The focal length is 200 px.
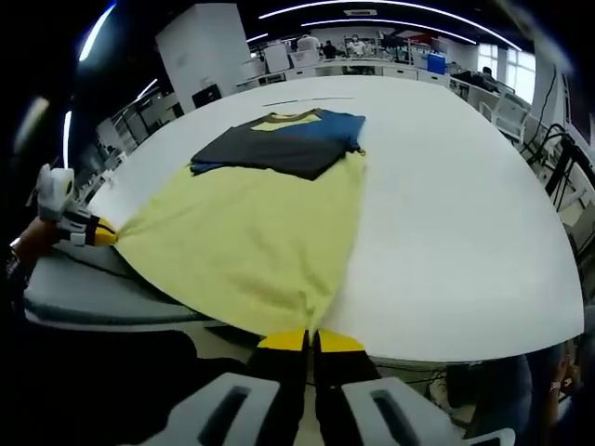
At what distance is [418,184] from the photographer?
18.8 cm

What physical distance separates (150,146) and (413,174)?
1281 millimetres

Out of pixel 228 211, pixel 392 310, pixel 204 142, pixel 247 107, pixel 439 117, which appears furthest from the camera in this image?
pixel 247 107

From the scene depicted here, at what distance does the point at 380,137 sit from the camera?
26.3 cm

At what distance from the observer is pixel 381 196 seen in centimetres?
18.6

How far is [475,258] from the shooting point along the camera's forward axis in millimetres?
125

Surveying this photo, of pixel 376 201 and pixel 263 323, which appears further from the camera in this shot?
pixel 376 201

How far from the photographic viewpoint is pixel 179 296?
14.6 cm

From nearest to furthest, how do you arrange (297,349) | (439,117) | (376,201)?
1. (297,349)
2. (376,201)
3. (439,117)

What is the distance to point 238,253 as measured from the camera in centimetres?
16.5

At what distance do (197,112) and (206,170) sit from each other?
1068 mm

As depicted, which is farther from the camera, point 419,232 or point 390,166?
point 390,166

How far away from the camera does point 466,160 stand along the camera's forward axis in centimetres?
20.5

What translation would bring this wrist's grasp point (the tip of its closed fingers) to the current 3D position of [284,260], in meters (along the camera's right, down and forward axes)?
(-0.029, -0.038, 0.024)

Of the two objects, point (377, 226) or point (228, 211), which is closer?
point (377, 226)

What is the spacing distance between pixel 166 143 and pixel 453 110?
105.1 cm

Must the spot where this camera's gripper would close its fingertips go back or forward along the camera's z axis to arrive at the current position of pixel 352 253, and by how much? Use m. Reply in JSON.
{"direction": "forward", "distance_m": 0.026}

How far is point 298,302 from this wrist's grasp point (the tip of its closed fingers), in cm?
2.1

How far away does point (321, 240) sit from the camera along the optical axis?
159 millimetres

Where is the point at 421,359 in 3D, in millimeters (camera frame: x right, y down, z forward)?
(75, 79, 95)

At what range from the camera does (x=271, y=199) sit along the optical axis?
202mm

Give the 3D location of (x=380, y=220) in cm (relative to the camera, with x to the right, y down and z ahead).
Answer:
(6.6, -1.6, 16.8)

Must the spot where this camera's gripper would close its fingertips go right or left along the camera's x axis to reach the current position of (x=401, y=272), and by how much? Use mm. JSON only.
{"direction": "right", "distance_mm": 60}

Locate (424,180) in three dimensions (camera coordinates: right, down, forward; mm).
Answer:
(134, -67, 190)

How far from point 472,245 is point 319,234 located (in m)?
0.14

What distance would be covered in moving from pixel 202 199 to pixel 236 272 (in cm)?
14.1

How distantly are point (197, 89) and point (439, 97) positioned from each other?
3.10 meters
